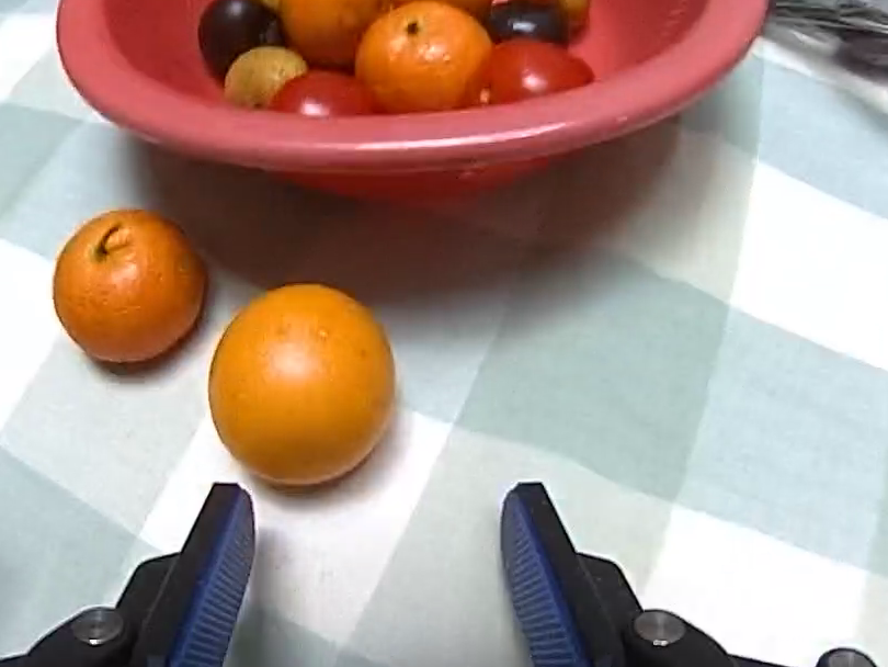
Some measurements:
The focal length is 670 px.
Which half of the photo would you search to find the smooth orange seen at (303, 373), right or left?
left
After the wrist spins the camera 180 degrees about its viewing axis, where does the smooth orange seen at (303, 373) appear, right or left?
right
